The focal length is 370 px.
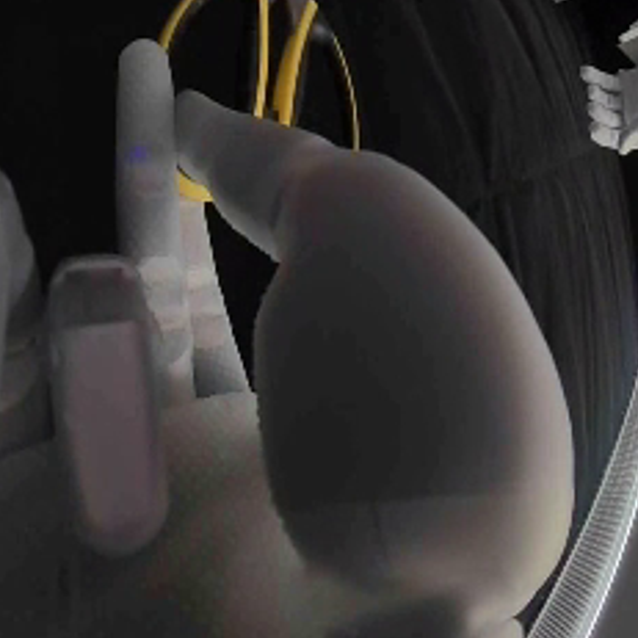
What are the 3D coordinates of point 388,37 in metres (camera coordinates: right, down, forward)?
(0.181, -0.520, 0.767)

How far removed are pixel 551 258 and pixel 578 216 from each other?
40.9 cm

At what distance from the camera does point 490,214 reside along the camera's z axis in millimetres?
978

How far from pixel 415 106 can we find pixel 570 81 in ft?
4.660

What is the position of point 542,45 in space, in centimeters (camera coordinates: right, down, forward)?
(107.7, -92.8, 136.5)

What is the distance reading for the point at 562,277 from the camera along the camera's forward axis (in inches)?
50.26

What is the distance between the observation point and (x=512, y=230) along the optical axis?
3.453 ft

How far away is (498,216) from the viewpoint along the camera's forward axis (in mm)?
1006

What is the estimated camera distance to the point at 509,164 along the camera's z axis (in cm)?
106.5

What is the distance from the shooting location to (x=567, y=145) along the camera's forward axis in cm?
141.0

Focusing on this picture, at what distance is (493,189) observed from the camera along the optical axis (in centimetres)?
99.5

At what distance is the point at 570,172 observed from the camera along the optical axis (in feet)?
4.601

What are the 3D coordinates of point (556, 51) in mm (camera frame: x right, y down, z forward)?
(1243, -983, 1473)

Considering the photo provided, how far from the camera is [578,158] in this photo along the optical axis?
4.885 ft
